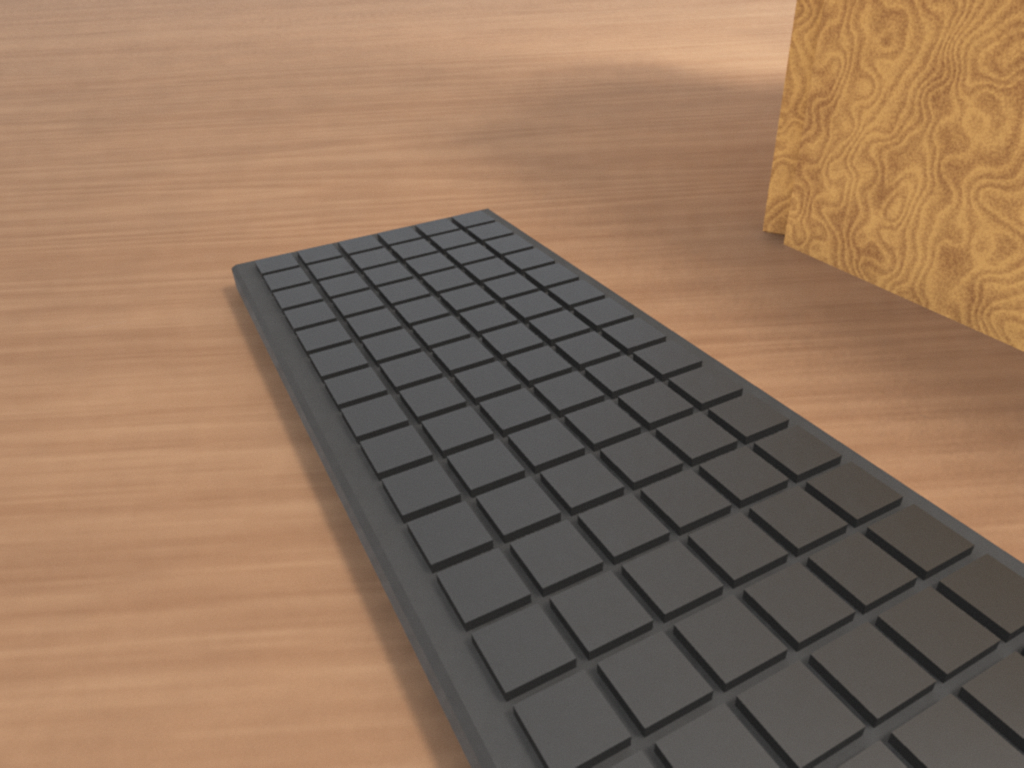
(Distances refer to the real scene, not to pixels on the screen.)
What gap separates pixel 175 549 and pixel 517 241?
193 millimetres

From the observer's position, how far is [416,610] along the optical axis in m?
0.165

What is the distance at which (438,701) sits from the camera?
16.1 centimetres

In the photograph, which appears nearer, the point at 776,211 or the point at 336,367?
the point at 336,367

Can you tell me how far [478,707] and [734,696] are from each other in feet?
0.163

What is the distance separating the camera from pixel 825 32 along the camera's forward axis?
304 millimetres

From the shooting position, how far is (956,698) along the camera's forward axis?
138mm

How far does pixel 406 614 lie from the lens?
0.544 feet

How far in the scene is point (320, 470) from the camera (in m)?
0.229

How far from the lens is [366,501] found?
0.195 metres

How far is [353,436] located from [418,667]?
0.248ft

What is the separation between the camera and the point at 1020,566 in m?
0.167

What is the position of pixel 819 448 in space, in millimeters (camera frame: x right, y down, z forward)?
(83, 17, 201)

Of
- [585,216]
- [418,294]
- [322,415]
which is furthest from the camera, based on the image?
[585,216]

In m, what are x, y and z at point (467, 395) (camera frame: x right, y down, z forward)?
(-0.014, 0.004, 0.234)

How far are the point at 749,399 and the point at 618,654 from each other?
101 mm

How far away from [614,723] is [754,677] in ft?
0.102

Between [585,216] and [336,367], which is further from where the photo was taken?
[585,216]

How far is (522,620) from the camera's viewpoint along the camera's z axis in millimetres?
157

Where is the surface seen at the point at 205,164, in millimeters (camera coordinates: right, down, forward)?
(-214, -153, 517)

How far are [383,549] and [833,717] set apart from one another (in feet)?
0.338

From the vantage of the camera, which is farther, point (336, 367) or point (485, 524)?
point (336, 367)

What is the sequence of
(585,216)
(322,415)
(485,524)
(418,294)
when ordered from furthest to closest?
1. (585,216)
2. (418,294)
3. (322,415)
4. (485,524)
